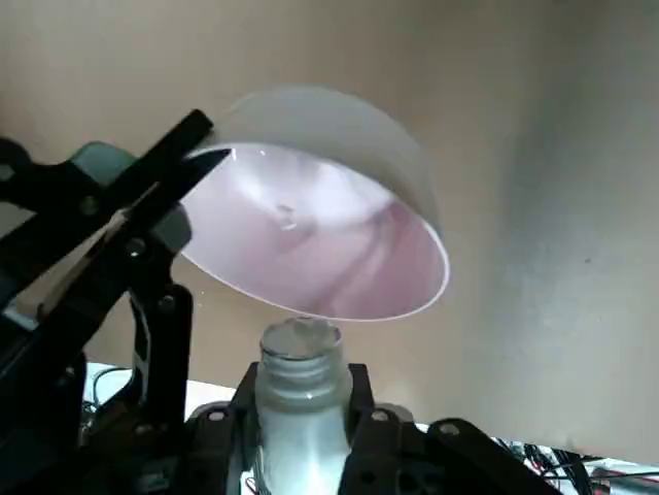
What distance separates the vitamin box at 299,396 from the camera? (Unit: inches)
About 4.6 inches
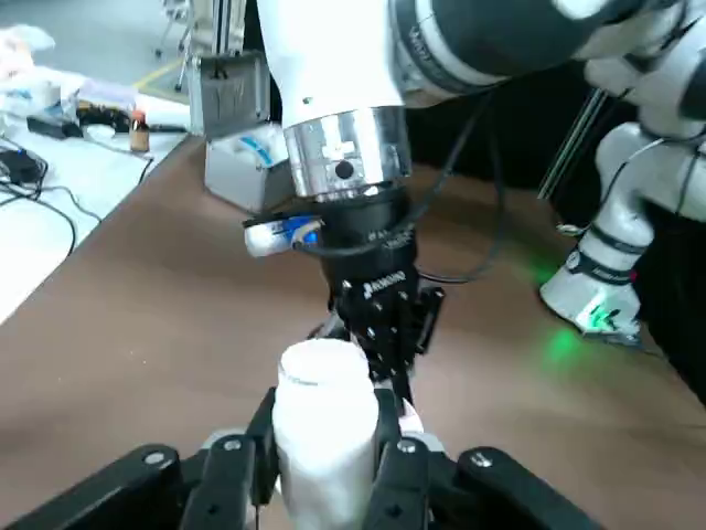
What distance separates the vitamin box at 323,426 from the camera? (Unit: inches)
About 4.7 inches
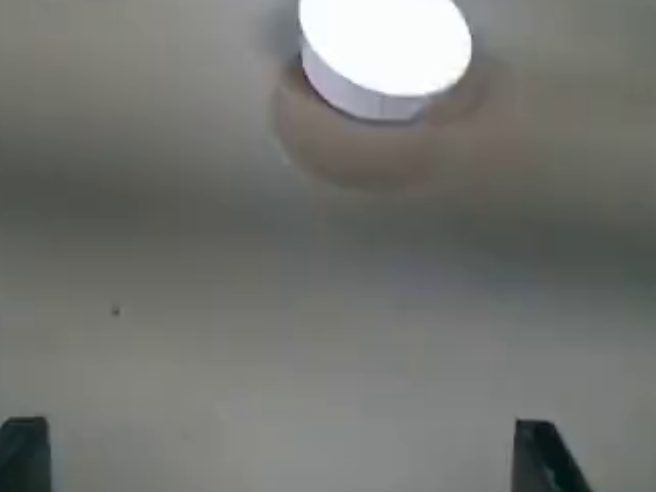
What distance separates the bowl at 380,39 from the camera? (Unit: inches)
About 20.0 inches
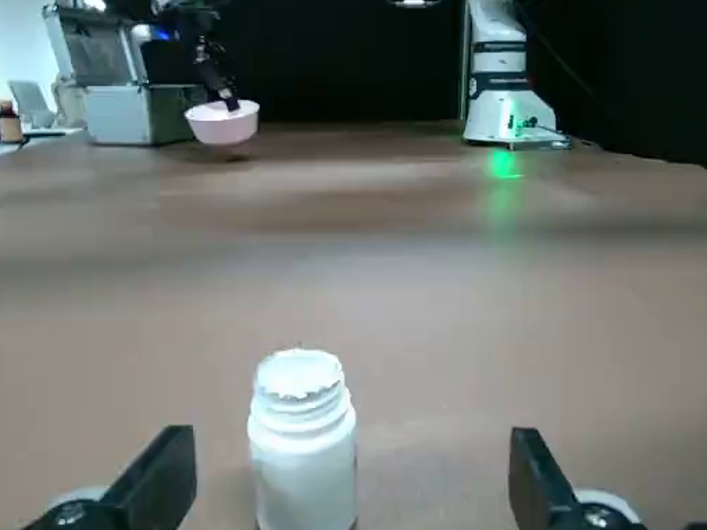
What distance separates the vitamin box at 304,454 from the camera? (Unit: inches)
About 6.0 inches
